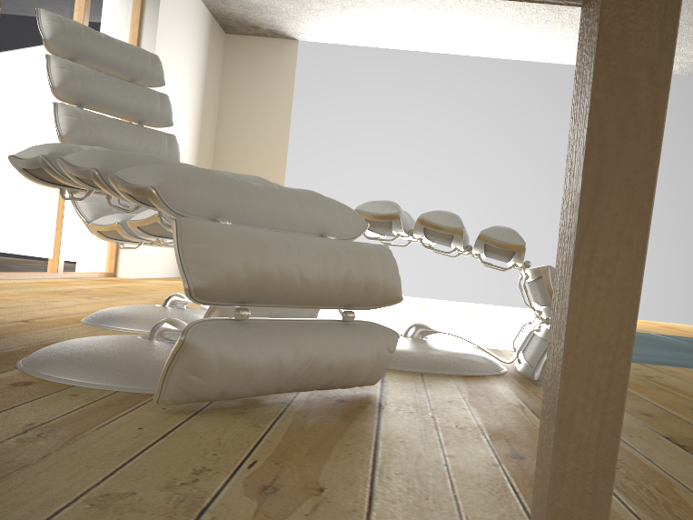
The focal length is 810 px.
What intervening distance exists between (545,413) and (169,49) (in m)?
6.38

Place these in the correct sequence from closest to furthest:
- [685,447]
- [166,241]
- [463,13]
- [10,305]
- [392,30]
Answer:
[685,447]
[166,241]
[10,305]
[463,13]
[392,30]

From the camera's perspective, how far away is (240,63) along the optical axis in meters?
8.12

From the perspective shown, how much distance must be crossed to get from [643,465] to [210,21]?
7.00 metres

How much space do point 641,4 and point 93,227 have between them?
2251mm

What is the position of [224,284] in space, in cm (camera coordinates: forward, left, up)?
(125, 19, -4)

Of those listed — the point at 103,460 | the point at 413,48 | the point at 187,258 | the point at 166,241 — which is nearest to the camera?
the point at 103,460

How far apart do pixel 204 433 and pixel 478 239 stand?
1.07 meters

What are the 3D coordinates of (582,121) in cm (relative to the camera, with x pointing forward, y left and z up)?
(36, -11, 6)

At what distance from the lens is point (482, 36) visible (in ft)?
24.0

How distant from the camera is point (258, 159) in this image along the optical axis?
8.09 m

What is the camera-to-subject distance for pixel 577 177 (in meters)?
0.36

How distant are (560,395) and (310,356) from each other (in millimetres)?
1055

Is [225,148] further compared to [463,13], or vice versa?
[225,148]

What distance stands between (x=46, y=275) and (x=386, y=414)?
3.92m

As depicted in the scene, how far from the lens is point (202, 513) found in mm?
784

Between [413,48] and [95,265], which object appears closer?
[95,265]

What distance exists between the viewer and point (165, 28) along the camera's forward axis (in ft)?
20.4

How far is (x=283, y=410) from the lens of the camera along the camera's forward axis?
53.3 inches

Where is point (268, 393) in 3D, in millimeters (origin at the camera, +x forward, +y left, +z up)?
(1365, 132, -225)

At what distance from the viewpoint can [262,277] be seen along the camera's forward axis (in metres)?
1.30

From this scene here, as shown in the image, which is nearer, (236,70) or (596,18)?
(596,18)

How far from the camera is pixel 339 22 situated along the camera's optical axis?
734 centimetres
